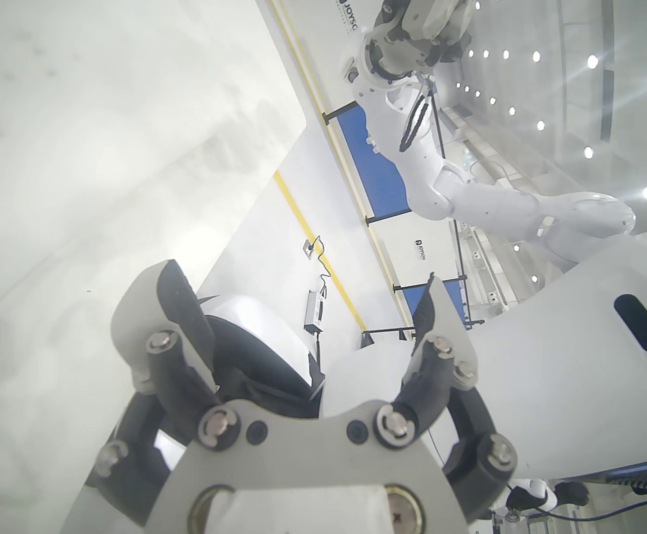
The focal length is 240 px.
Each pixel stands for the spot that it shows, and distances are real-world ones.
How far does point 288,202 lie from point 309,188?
1.517 ft

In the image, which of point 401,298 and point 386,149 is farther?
point 401,298

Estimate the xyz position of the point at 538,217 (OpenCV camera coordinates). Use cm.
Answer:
(41.6, -9.2, 42.7)

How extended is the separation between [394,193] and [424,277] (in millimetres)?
1558

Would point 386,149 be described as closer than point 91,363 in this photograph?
No

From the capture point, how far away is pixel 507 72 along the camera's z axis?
4.872 metres

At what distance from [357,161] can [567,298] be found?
120.46 inches

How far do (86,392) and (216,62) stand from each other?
0.426 meters

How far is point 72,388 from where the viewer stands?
0.146 metres

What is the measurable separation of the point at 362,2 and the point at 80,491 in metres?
3.223

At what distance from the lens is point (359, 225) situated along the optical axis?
10.625 ft

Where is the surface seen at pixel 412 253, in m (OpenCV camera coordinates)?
(1.492, -0.208, 3.683)

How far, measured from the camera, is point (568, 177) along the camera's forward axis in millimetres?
4310

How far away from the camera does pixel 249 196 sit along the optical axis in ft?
1.201

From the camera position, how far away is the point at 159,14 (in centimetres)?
25.3

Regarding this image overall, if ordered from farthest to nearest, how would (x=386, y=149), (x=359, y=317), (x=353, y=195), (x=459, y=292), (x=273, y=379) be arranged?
1. (x=459, y=292)
2. (x=353, y=195)
3. (x=359, y=317)
4. (x=273, y=379)
5. (x=386, y=149)

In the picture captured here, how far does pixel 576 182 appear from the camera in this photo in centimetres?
416.0

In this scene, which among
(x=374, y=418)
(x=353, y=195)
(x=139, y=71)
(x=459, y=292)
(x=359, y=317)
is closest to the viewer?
(x=374, y=418)

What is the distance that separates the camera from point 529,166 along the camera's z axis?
16.291 ft

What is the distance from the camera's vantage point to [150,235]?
0.708ft

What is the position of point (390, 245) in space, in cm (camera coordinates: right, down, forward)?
(117.0, -32.5, 370.0)

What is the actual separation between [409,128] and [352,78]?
0.112m

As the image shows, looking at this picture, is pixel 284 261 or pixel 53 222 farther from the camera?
pixel 284 261
